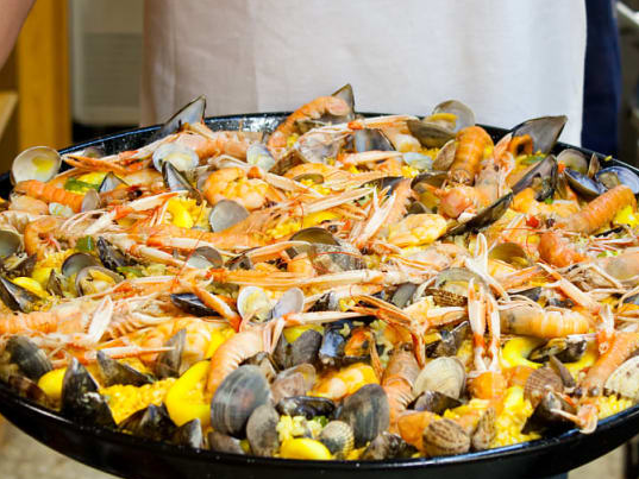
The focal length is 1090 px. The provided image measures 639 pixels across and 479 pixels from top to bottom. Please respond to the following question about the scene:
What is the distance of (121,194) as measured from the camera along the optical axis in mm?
1158

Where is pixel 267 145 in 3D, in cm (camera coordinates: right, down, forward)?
(-6, -11, 131)

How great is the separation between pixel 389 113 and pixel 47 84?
185 centimetres

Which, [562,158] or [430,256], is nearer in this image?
[430,256]

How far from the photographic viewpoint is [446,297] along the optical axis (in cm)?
92

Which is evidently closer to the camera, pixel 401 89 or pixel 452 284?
pixel 452 284

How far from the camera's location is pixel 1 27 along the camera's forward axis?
132cm

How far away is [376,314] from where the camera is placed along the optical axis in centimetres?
90

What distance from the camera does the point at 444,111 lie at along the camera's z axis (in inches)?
53.6

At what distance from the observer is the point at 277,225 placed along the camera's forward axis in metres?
1.11

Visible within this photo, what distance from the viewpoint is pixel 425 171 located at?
124cm

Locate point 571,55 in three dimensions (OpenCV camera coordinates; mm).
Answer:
(361, -264, 1567)

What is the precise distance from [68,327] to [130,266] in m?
0.13

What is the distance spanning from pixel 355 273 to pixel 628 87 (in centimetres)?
221

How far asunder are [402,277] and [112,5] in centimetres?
312

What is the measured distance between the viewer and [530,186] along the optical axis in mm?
1176

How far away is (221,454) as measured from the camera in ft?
2.40

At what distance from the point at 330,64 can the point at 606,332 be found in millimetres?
738

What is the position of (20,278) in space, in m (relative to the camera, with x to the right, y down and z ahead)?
(-0.27, 0.04, 1.00)

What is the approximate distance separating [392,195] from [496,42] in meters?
0.48

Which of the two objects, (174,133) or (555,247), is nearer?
(555,247)

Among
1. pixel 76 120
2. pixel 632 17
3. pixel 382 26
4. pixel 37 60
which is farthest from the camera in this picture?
pixel 76 120

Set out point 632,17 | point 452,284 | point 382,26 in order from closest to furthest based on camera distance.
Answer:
point 452,284, point 382,26, point 632,17
